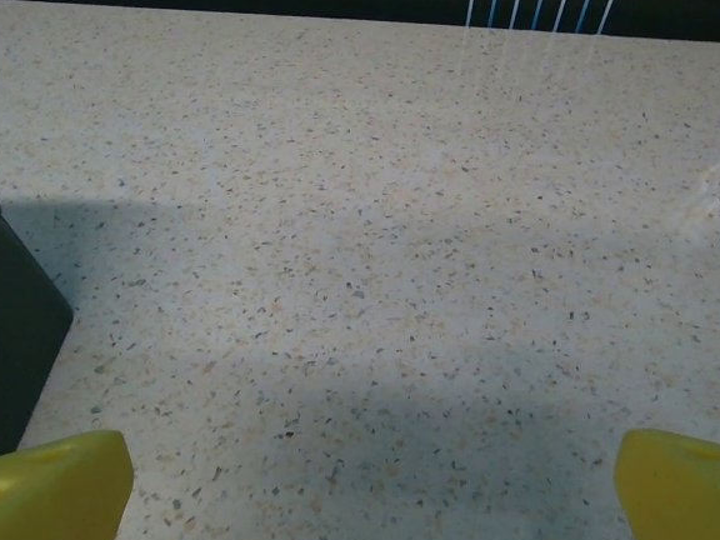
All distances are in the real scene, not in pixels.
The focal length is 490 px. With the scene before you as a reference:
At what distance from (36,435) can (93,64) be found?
0.279 metres

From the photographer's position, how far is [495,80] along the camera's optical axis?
34.2 cm

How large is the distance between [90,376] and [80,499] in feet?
0.422

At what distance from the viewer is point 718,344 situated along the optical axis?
0.206 metres

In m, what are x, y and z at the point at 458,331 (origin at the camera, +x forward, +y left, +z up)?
(0.209, -0.042, -0.026)

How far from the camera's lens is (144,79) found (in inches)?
13.33

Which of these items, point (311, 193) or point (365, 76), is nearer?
point (311, 193)

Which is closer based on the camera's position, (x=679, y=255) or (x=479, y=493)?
(x=479, y=493)

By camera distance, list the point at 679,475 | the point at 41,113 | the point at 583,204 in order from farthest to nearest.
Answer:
the point at 41,113
the point at 583,204
the point at 679,475

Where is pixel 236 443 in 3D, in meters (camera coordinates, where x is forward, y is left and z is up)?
(0.178, 0.045, -0.063)

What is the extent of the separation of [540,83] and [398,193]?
15.9cm

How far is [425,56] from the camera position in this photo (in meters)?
0.364

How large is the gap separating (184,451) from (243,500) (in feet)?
0.094

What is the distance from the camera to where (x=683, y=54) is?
37.3 cm

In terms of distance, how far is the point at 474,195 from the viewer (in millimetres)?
265

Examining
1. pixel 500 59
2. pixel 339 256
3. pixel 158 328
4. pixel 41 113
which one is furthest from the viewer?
pixel 500 59

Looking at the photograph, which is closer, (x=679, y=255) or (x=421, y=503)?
(x=421, y=503)

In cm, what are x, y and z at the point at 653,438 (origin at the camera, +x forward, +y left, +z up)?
(8.3, -5.1, -2.9)

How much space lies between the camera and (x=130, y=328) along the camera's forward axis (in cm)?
20.9

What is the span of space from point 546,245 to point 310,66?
0.215 metres

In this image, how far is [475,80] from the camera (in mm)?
342

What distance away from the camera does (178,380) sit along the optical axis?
0.634ft
